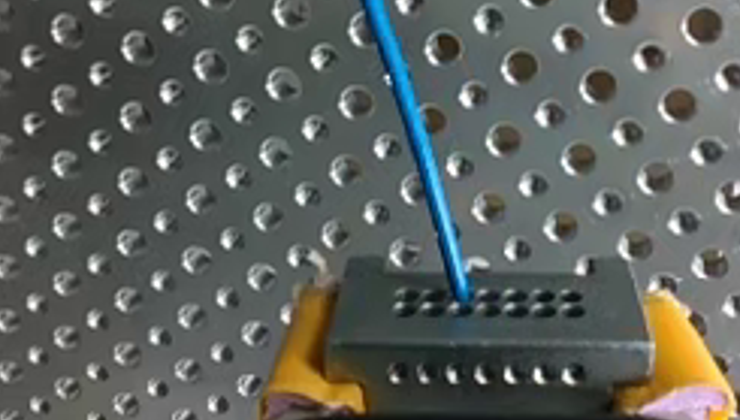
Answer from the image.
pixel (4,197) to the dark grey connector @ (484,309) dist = 20.0 centimeters
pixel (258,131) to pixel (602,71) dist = 9.0 centimeters
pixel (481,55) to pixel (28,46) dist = 12.0 centimeters
